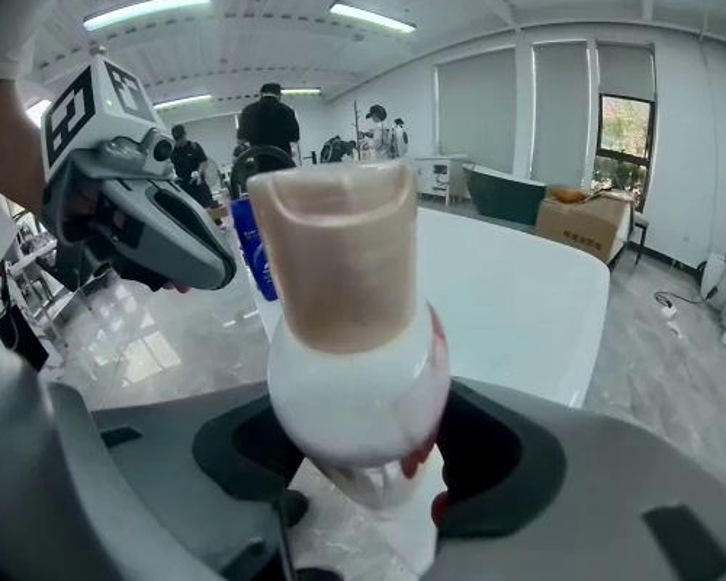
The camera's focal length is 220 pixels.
1. farther from camera: the surface at (478, 342) than the surface at (511, 191)? Answer yes or no.
no
2. how much deeper in the frame is the surface at (249, 156) than the surface at (535, 339)
(in centimeters) A rough figure will do.
26 cm
3. Is the surface at (468, 161) more remote from the camera than the surface at (540, 93)? Answer yes or no.
yes
4. What's the range from the camera to the surface at (491, 350)? (in centimeters) A rough figure will do.
28 cm
5. Compute the norm of the vector from the surface at (491, 350) to the surface at (468, 161). (in centimeters) A rough figure will do.
398 cm
